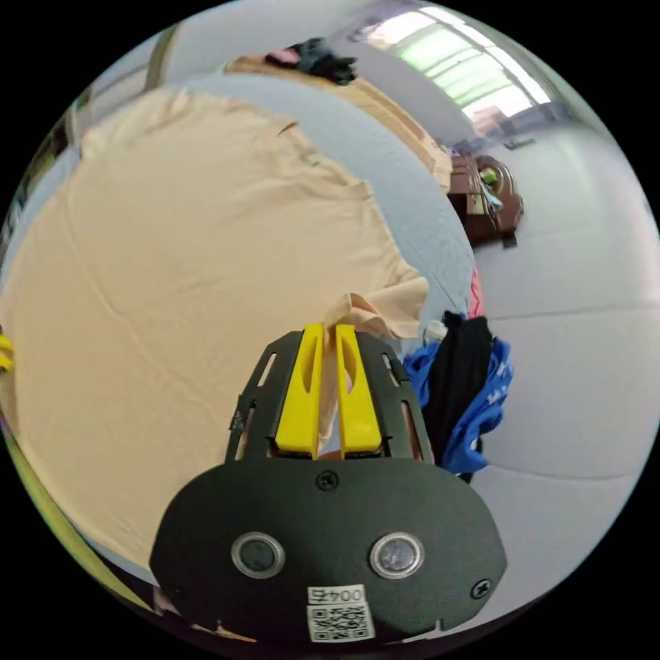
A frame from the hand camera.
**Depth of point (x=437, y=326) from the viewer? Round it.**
48 cm

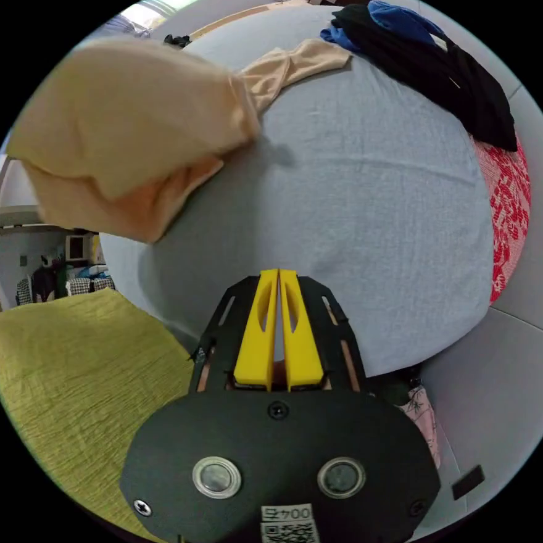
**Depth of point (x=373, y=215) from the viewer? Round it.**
21 cm

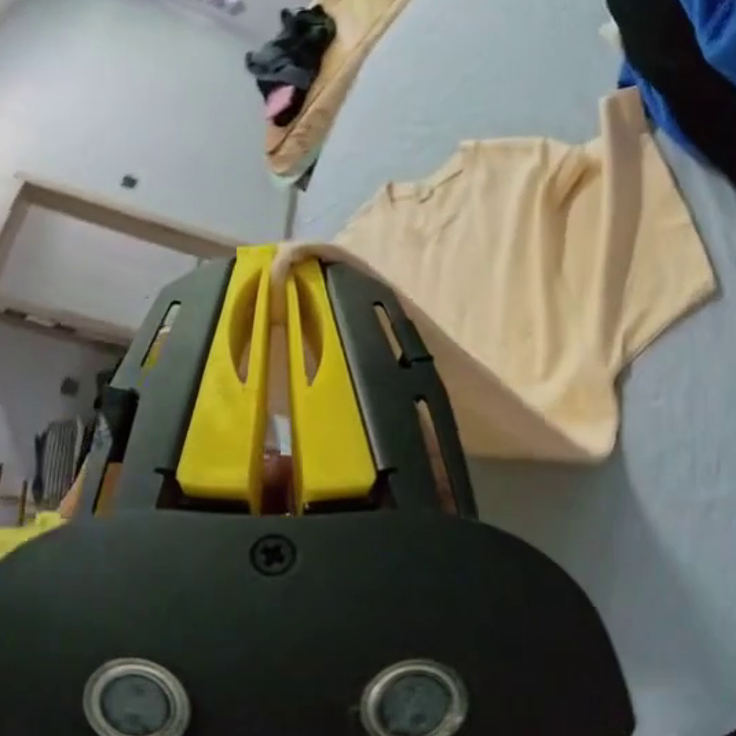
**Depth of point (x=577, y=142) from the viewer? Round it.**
45 cm

